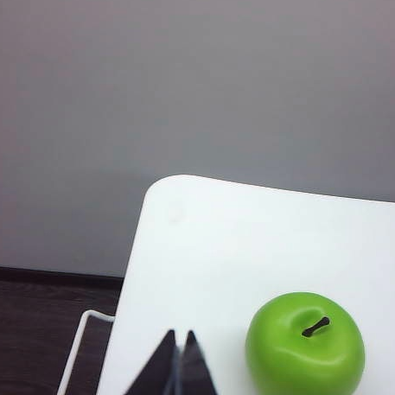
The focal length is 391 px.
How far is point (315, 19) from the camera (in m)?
0.67
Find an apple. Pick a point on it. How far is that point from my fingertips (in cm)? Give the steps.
Where the fingertips would meet: at (178, 345), depth ≈ 9.5 cm
Apple: at (304, 343), depth ≈ 25.1 cm
Forward = object depth - fingertip depth = 25.1 - 9.5 = 15.6 cm
Right of the fingertips ≈ 6.5 cm
Down from the fingertips ≈ 6.1 cm
Total distance = √(forward² + right² + down²) = √(15.6² + 6.5² + 6.1²) = 18.0 cm
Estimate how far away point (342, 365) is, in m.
0.24
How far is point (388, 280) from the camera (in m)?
0.39
